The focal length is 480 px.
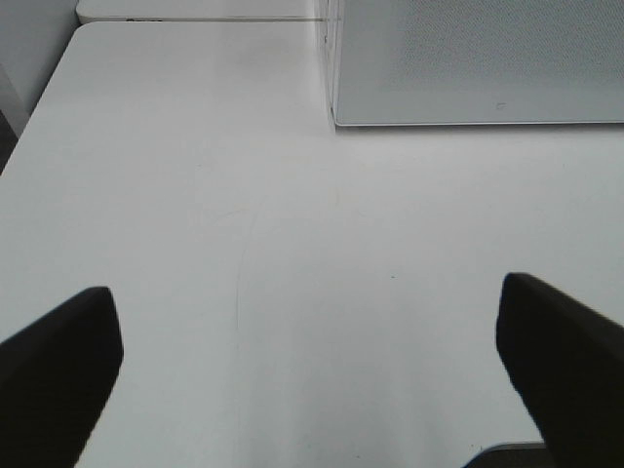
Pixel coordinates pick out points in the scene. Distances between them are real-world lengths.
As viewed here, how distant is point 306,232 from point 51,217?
0.802 ft

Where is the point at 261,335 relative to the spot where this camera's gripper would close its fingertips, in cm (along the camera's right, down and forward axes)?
(-3.9, 6.7, 26.4)

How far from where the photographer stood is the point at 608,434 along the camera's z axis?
0.083 m

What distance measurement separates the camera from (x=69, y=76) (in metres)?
0.615

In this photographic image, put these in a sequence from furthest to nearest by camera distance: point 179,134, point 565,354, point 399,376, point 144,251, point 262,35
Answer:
point 262,35
point 179,134
point 144,251
point 399,376
point 565,354

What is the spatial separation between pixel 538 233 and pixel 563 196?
61mm

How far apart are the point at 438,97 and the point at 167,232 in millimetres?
310

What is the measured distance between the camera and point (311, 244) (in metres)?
0.445

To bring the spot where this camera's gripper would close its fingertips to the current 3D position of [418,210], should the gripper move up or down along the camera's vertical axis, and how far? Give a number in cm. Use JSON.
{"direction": "up", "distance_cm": 3.4}

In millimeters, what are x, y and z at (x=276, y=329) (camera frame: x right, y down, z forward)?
(-27, 94, 389)

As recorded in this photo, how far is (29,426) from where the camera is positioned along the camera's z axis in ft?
0.278

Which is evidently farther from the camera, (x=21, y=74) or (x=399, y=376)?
(x=21, y=74)

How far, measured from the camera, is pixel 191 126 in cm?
55.4

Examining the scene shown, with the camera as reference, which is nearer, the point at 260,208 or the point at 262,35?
the point at 260,208

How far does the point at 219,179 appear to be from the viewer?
0.498 meters

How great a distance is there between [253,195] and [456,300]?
216 millimetres

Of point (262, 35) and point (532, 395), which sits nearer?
point (532, 395)

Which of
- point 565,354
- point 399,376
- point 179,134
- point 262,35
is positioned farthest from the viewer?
point 262,35

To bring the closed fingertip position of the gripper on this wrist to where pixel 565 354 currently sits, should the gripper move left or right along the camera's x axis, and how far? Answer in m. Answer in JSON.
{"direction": "right", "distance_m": 0.050}

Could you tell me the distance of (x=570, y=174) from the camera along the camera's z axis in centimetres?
50.5

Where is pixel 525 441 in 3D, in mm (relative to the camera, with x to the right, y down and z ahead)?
(149, 158, 337)

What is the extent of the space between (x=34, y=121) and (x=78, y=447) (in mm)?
550

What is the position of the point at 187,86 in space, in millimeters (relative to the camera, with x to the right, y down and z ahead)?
(-153, -158, 604)

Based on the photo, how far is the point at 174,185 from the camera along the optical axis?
49.3 centimetres

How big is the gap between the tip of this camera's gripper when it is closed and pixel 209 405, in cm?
26.4

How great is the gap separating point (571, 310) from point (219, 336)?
32.3 cm

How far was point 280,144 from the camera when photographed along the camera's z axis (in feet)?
1.754
